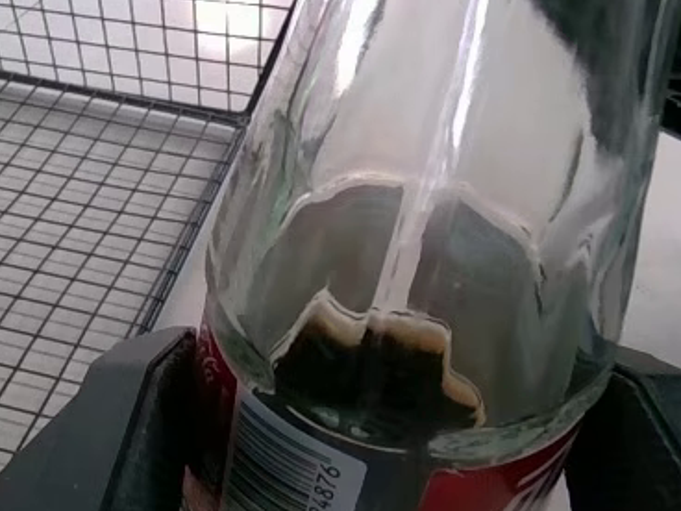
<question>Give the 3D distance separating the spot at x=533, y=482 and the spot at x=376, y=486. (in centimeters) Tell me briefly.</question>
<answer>It comes to 1.7 centimetres.</answer>
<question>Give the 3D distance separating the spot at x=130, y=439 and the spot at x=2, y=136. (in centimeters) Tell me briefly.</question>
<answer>It comes to 23.8 centimetres.</answer>
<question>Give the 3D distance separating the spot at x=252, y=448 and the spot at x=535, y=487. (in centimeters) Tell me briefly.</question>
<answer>It comes to 2.9 centimetres.</answer>
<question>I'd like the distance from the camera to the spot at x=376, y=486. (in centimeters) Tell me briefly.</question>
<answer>6.7 centimetres from the camera.</answer>
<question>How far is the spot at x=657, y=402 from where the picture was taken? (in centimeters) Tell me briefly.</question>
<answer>Around 7.4 centimetres.</answer>
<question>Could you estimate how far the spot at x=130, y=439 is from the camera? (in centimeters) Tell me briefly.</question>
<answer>6.7 centimetres from the camera.</answer>
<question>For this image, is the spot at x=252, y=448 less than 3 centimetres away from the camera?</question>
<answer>no</answer>
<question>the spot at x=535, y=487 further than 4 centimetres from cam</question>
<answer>yes</answer>
